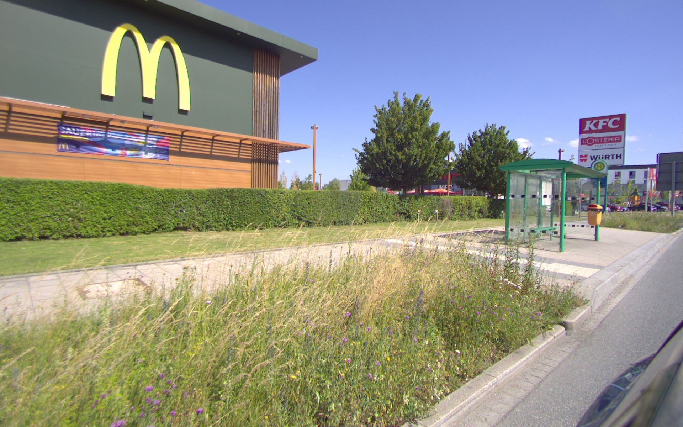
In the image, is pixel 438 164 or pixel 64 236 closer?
pixel 64 236

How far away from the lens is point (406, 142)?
19291 mm

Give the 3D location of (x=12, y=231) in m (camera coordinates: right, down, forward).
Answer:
(-7.46, 0.49, 8.13)

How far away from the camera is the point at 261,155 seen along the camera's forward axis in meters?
18.9

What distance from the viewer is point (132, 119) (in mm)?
14053

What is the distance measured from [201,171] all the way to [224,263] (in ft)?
37.4

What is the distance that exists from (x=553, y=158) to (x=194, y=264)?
969 cm

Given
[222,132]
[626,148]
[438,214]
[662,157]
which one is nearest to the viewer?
[222,132]

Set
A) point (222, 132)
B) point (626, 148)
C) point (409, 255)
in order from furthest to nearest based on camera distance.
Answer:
point (626, 148) → point (222, 132) → point (409, 255)

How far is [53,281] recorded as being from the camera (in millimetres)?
5112

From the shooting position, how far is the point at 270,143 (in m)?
19.0

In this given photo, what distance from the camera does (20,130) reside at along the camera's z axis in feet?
41.3

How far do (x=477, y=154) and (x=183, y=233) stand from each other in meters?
20.2

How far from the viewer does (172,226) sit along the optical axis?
34.4 feet

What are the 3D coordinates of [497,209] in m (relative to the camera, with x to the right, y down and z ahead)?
(11.13, 0.02, 24.47)

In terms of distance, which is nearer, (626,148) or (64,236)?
(64,236)

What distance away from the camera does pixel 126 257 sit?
22.2 feet

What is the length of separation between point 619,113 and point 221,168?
88949mm

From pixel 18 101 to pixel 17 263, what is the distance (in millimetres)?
8773

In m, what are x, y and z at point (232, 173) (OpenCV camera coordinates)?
(-5.31, -1.76, 17.95)

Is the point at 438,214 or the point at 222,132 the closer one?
the point at 222,132

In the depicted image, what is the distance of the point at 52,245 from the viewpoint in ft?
25.6

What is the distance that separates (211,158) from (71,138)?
18.0 ft
